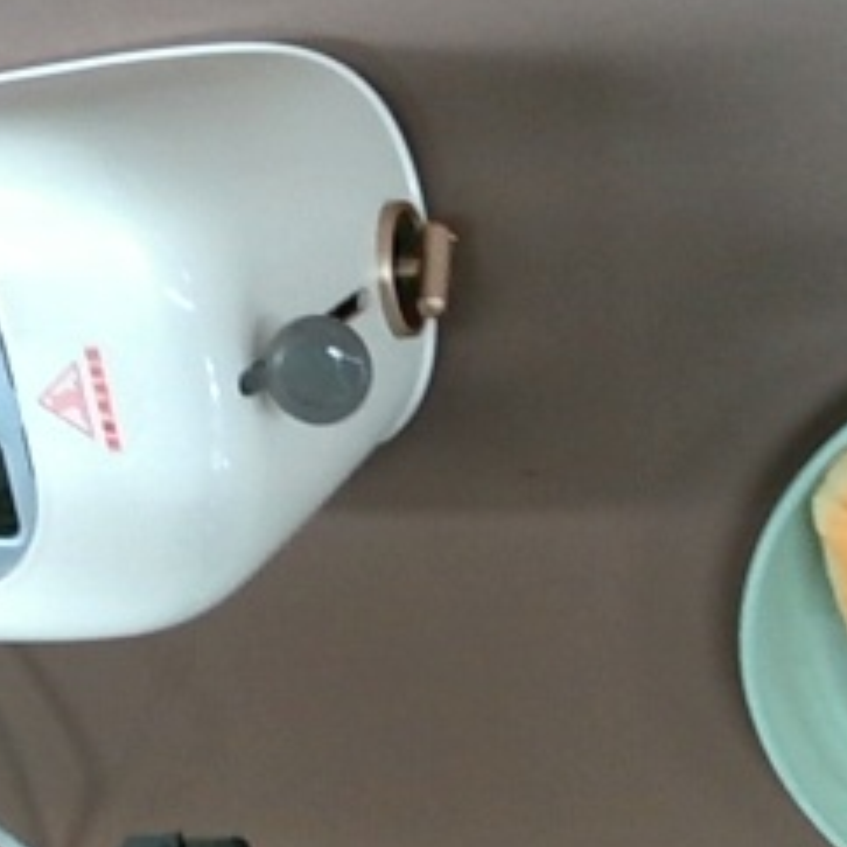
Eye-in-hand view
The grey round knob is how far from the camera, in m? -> 0.289 m.
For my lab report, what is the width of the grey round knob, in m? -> 0.022 m.
